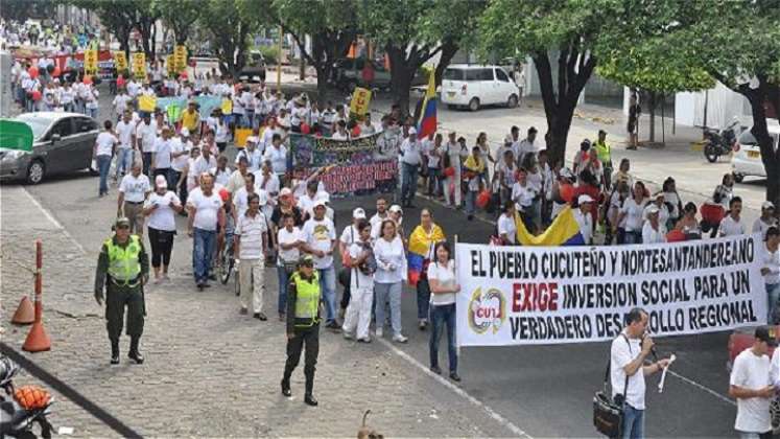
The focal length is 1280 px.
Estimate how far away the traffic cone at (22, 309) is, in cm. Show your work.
Edges: (25, 295), (25, 325)
True size ≈ 35.1 cm
Apparent size = 325 − 295 = 30 px
Distance = focal length × true size / apparent size = 1280 × 35.1 / 30 = 1497.6 cm
